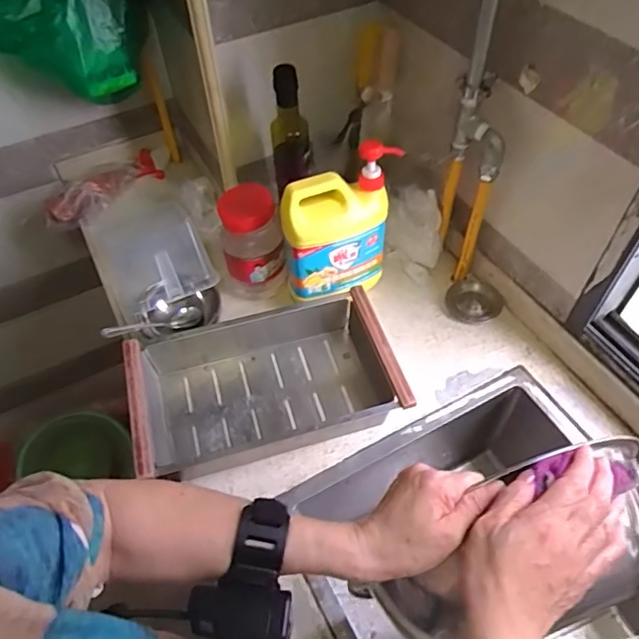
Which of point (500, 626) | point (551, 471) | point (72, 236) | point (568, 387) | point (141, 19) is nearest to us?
point (500, 626)

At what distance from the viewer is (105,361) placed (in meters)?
1.480

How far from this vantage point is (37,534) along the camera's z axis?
12.29 inches

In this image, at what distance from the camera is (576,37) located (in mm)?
561

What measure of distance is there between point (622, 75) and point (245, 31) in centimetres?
48.3

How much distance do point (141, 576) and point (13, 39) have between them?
699 millimetres

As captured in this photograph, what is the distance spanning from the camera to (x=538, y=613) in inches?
13.43

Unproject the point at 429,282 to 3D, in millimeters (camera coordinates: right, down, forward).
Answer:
(181, -61, 874)

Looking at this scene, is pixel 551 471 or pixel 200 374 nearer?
pixel 551 471

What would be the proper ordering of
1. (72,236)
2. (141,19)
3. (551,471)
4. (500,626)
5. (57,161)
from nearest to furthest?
(500,626)
(551,471)
(141,19)
(57,161)
(72,236)

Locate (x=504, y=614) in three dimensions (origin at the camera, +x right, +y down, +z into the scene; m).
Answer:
(0.115, 0.183, 0.330)

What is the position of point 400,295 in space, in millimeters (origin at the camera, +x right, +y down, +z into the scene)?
(132, -39, 864)

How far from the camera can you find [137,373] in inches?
27.29

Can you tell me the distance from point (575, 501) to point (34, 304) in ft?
3.941

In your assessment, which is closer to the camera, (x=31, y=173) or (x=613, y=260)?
(x=613, y=260)

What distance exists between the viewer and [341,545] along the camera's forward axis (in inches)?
15.02

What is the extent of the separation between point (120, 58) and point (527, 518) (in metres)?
0.841

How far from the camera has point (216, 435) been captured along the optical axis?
2.347ft

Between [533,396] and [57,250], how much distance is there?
96.7 cm

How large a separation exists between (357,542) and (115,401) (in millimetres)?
1278

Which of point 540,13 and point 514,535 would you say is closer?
point 514,535

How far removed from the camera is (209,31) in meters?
0.698

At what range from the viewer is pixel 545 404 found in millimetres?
748
